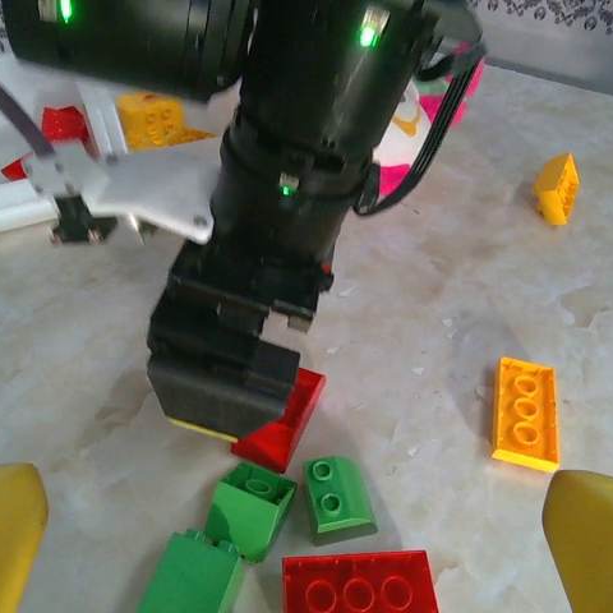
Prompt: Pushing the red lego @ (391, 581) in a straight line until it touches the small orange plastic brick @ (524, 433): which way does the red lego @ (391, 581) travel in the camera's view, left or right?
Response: right

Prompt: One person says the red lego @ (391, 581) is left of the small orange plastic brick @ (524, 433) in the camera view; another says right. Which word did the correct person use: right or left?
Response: left

